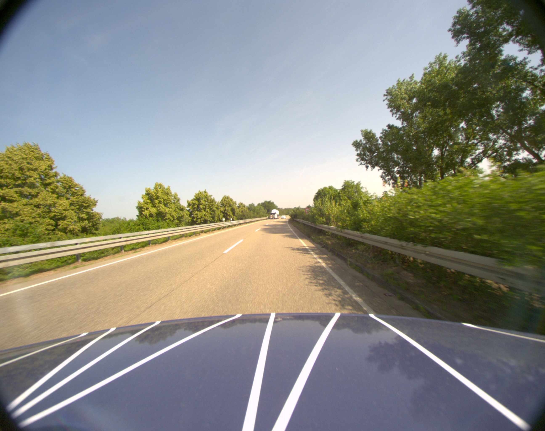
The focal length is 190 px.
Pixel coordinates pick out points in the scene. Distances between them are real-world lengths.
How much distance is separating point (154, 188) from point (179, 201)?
4441 mm

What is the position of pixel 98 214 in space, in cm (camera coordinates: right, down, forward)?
(-1603, -29, 1752)

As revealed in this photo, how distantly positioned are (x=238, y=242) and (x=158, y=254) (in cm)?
443

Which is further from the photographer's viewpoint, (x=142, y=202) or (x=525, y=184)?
(x=142, y=202)

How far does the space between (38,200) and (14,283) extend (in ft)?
48.8

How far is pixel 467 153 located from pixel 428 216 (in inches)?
1453

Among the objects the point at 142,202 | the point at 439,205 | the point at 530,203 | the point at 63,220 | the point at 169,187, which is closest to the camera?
the point at 530,203

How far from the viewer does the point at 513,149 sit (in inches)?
736

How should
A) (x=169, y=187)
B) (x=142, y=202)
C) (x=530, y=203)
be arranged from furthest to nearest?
(x=169, y=187), (x=142, y=202), (x=530, y=203)

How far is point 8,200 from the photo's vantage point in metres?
15.9

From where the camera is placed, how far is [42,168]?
15394mm

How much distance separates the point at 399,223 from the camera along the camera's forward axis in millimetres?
3814

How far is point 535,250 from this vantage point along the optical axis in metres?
2.20

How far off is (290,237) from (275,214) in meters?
60.8

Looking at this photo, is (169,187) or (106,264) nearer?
(106,264)

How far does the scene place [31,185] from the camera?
14790 millimetres

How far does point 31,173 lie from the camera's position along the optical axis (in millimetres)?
14500

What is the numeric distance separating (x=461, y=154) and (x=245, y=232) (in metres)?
28.5

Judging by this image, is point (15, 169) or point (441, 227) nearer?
point (441, 227)

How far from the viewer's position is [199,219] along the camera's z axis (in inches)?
1647

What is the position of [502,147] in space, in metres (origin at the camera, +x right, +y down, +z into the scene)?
(27.69, -8.52, 23.19)

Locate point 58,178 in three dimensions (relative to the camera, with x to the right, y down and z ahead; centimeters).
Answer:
(-1990, -358, 1769)

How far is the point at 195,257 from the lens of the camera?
8129 mm
